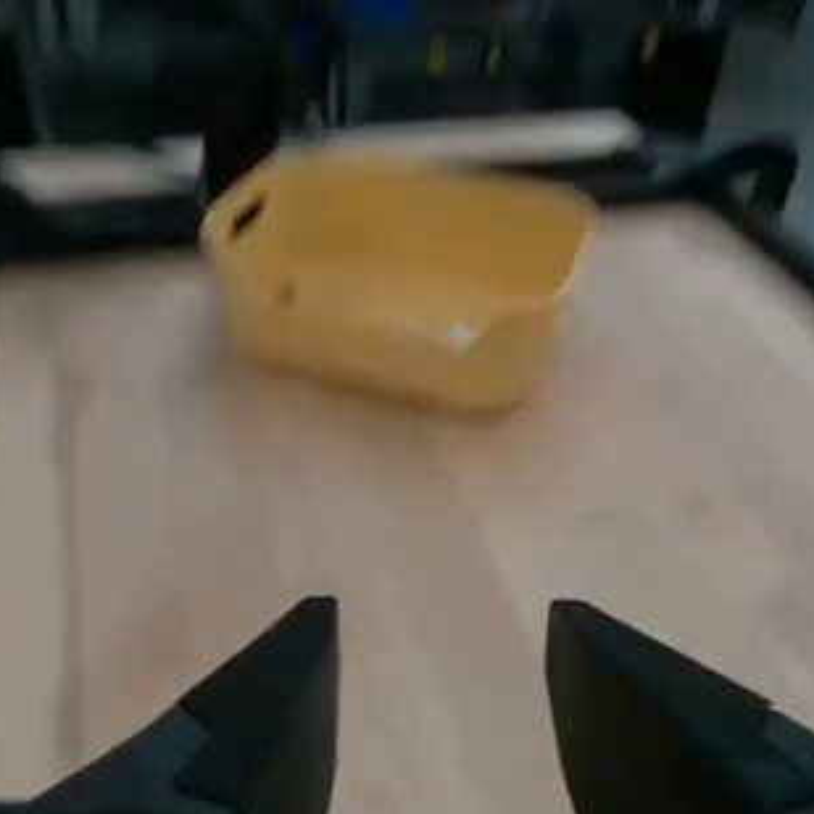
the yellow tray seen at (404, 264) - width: 207 millimetres
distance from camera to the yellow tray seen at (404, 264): 543 millimetres
